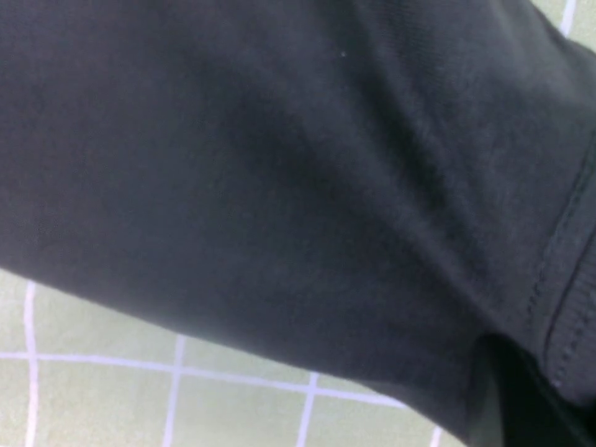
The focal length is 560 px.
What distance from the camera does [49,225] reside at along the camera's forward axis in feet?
0.543

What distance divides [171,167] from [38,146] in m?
0.039

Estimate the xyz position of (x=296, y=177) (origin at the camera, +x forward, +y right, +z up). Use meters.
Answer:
(0.154, 0.000, 0.013)

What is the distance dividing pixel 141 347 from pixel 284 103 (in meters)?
0.098

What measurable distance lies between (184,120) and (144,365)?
0.088 m

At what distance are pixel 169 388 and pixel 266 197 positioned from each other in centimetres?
8.5

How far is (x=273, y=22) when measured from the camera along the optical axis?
0.507 ft

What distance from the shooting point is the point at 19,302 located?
0.190m

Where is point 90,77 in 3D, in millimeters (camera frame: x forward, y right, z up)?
(162, -58, 41)

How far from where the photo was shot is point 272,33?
155 mm

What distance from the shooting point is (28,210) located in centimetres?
16.6

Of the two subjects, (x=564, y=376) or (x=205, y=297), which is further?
(x=205, y=297)

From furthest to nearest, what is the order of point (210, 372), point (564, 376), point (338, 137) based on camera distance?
point (210, 372)
point (338, 137)
point (564, 376)

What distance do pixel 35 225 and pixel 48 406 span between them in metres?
0.074

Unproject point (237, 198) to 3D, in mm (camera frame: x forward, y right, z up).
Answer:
(157, -17, 7)

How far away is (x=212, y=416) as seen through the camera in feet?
0.655

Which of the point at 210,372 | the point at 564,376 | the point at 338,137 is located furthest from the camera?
the point at 210,372

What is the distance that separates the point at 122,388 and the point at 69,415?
0.073ft

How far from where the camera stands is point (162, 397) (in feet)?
0.652

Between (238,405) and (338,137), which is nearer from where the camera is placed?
(338,137)

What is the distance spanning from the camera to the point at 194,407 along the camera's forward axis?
19.9 cm

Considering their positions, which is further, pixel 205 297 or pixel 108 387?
pixel 108 387

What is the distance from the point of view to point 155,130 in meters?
0.161
